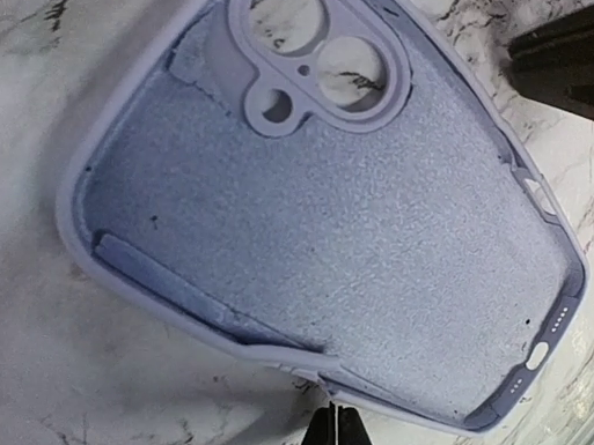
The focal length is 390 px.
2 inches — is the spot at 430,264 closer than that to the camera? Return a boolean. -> False
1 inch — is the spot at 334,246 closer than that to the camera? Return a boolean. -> False
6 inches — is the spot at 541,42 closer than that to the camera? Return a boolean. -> True
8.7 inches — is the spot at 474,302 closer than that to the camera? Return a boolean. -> True
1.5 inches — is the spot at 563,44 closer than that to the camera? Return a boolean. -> False
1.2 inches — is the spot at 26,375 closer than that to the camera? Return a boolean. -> False
